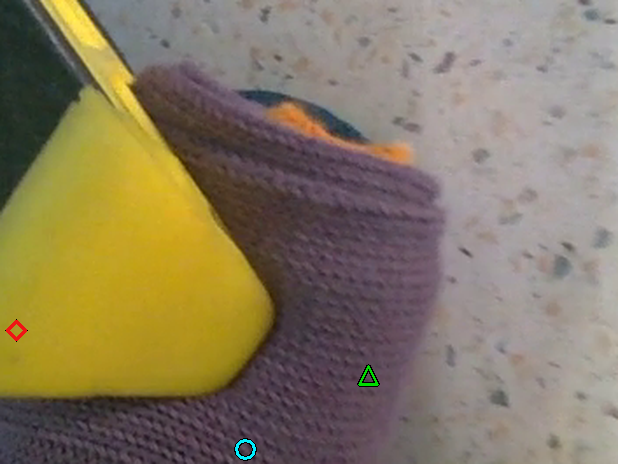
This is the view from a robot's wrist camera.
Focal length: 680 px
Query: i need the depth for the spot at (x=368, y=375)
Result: 3.4 in
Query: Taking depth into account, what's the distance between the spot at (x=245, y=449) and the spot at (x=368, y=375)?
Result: 0.7 in
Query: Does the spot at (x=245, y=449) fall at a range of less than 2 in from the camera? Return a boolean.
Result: false
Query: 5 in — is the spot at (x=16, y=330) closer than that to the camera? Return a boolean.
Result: true
